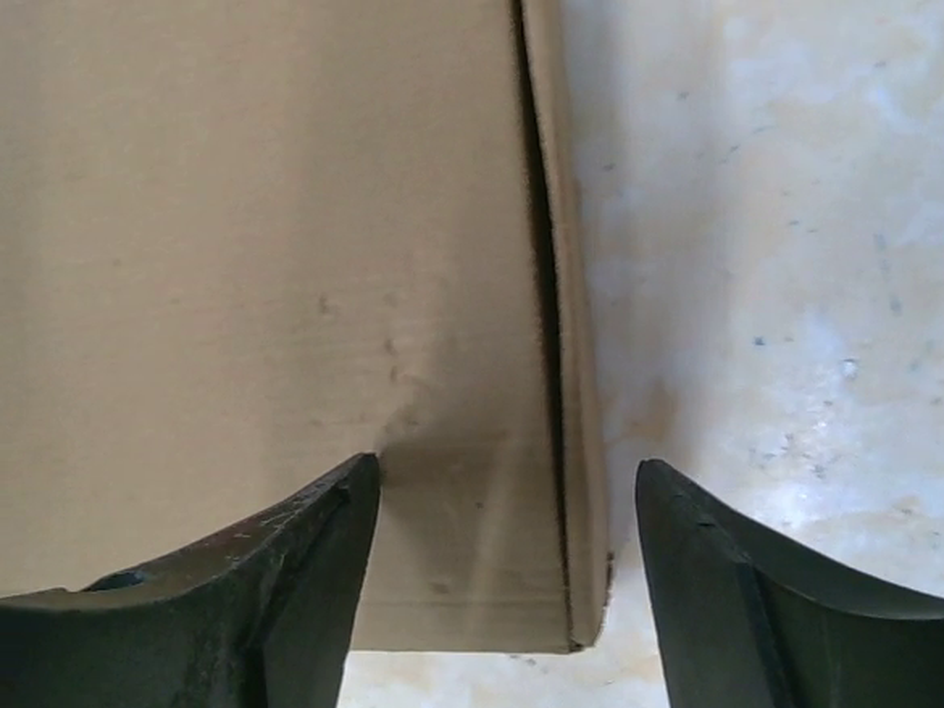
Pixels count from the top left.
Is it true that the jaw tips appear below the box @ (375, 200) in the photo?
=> Yes.
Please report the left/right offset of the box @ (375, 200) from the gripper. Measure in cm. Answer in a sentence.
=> To line the gripper up with the box @ (375, 200), it needs to move 3 cm left.
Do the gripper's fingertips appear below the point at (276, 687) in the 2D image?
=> No.
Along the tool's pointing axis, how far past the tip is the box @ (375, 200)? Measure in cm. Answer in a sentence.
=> The fingertips would draw even with the box @ (375, 200) after a forward move of 4 cm.
